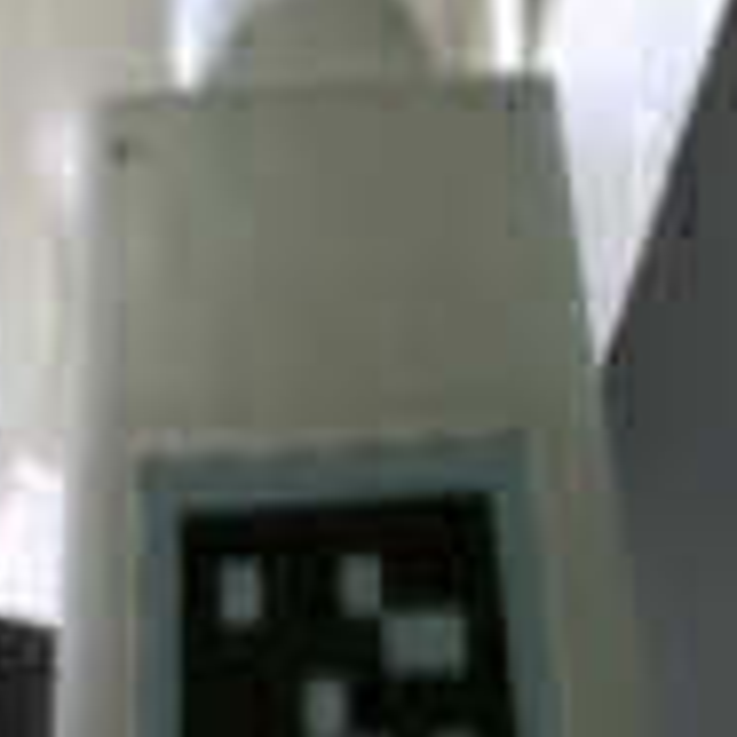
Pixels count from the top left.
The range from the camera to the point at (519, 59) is 16.7 cm.
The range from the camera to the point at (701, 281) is 22.7 cm.
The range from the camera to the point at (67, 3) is 18.5 cm.
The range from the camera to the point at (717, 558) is 26.0 cm.
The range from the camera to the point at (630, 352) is 23.5 cm.
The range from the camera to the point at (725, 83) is 20.8 cm.
